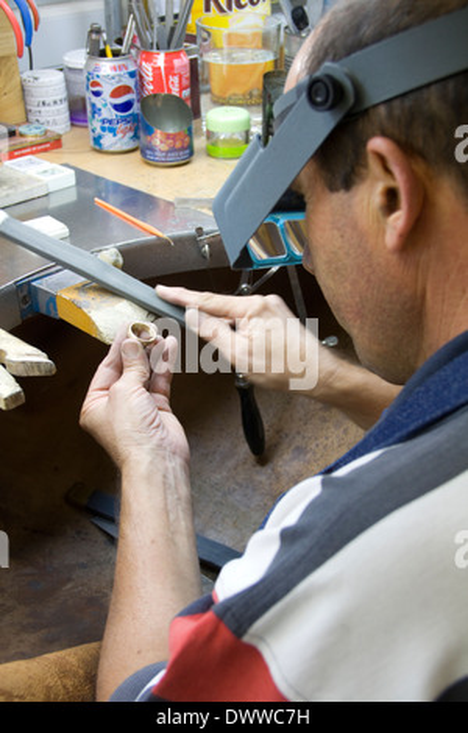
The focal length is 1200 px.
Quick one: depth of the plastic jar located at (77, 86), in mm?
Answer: 1635 millimetres
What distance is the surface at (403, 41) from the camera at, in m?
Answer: 0.90 metres
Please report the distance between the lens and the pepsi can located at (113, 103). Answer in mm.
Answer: 1525 millimetres
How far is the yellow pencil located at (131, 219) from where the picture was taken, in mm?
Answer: 1372 millimetres
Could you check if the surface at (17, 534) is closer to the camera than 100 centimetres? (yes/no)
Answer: no
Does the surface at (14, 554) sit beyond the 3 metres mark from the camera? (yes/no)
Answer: no
